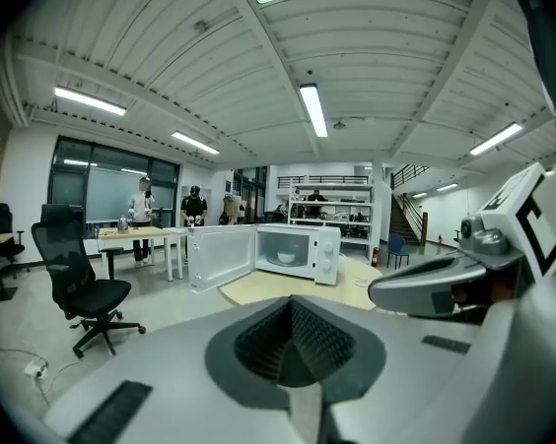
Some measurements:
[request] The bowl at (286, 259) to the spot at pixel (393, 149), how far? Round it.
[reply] 380cm
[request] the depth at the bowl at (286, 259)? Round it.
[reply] 81cm
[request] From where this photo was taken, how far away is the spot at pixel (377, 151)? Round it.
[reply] 310cm
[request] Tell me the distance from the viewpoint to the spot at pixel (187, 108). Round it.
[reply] 209cm
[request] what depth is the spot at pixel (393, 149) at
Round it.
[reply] 273cm
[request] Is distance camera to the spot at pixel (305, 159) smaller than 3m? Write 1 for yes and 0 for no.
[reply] 0
